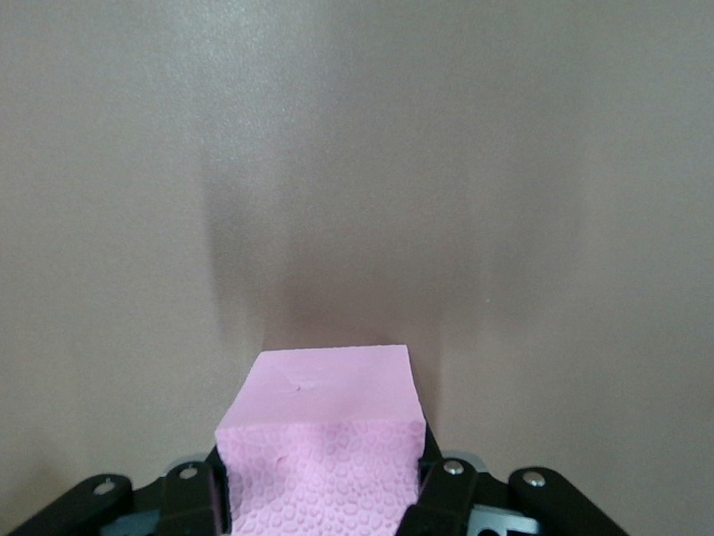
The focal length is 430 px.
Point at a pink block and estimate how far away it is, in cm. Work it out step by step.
Position in the image: (320, 432)
Edge pixels: (217, 448), (423, 439)
Span in the image = √((423 − 217)² + (448 − 439)²) = 206 px
Physical span ≈ 5.7 cm
Depth = focal length × physical span / span in the image = 430 × 5.7 / 206 = 11.9 cm
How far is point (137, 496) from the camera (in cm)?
11.0
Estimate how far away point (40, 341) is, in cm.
17.2
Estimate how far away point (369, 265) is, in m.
0.17
